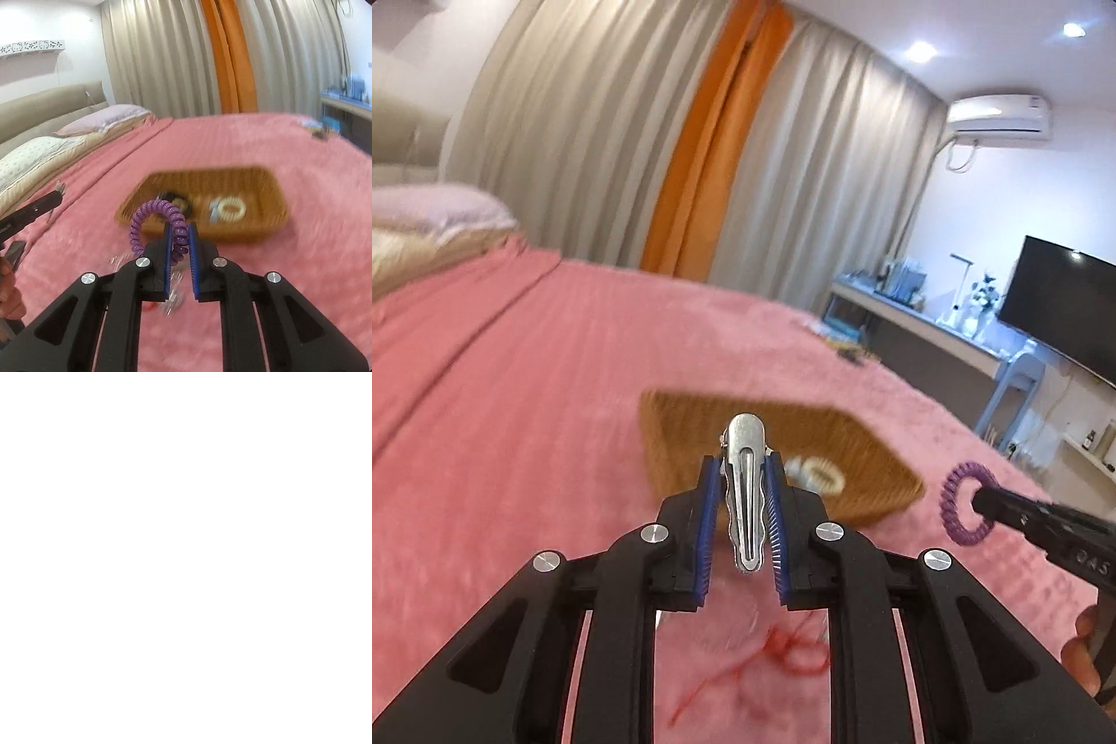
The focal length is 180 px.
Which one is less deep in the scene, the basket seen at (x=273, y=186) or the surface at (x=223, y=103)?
the basket seen at (x=273, y=186)
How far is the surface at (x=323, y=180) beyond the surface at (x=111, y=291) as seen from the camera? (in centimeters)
30.8 centimetres
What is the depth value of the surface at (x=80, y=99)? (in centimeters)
130.2 centimetres
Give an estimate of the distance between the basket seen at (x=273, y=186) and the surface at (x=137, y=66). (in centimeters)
226.8 centimetres
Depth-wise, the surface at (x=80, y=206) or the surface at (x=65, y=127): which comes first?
the surface at (x=80, y=206)
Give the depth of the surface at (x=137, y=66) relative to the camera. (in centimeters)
180.1 centimetres
